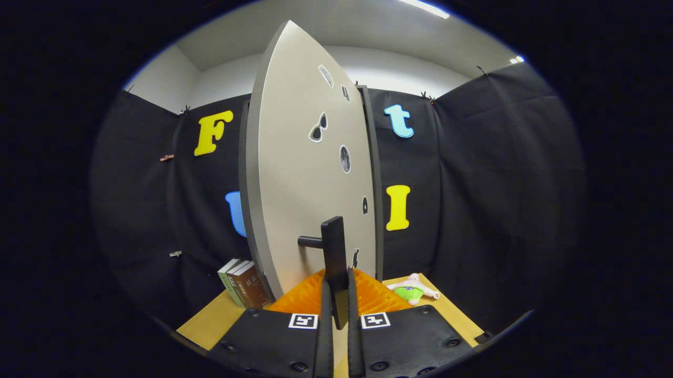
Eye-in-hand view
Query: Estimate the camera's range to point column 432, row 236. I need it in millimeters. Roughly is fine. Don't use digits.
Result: one thousand two hundred fifty-one millimetres
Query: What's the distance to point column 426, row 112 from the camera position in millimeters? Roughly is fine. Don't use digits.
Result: one thousand one hundred forty-eight millimetres
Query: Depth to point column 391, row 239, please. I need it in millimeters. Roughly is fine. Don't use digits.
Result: one thousand two hundred thirty-eight millimetres
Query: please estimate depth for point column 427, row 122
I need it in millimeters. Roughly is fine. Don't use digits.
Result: one thousand one hundred fifty-five millimetres
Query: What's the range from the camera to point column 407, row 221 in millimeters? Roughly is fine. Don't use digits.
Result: one thousand two hundred twenty-three millimetres
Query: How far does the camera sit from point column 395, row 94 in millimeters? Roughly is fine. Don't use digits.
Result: one thousand one hundred thirteen millimetres
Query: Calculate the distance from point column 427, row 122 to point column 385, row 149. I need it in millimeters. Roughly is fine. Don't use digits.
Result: five hundred four millimetres
